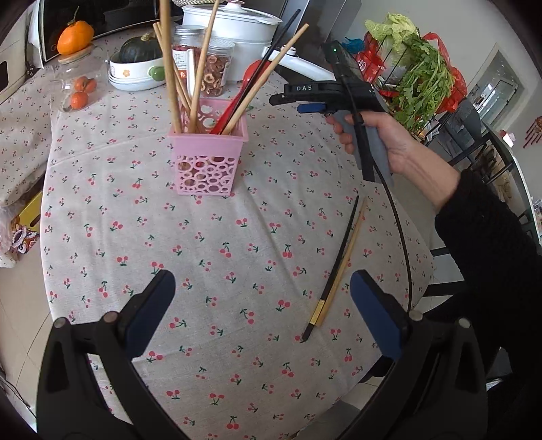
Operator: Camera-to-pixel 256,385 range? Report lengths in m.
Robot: Roughly 0.160 meters
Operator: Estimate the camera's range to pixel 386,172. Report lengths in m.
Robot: Roughly 0.231 meters
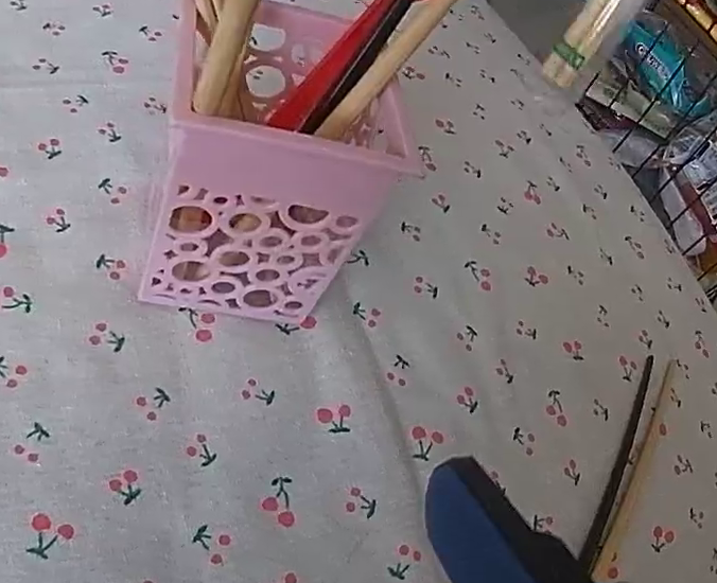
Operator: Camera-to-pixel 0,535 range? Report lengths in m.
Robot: Roughly 0.174 meters
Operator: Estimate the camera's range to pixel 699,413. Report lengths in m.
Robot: Roughly 0.349 meters
